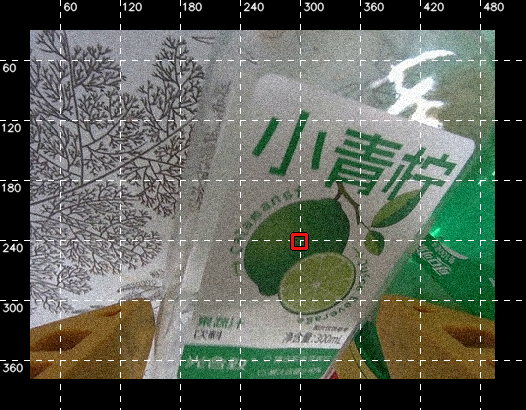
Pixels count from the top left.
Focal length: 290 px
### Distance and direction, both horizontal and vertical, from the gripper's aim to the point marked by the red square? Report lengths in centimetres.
right 0.8cm and up 3.4cm

